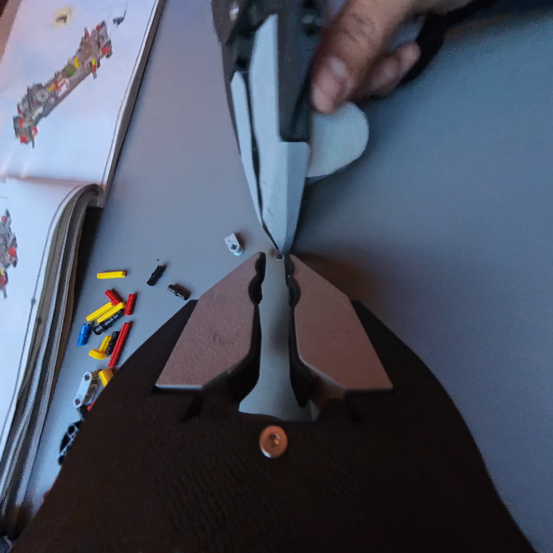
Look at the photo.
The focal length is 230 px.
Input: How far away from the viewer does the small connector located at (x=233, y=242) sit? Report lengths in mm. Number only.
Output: 158
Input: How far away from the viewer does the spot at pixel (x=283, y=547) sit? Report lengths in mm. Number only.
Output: 37
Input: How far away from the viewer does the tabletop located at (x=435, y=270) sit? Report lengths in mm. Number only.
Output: 135
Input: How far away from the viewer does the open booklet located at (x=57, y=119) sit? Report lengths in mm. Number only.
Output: 225
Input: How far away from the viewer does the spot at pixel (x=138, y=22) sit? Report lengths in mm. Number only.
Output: 231
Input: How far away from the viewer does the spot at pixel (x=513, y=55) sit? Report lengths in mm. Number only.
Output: 151
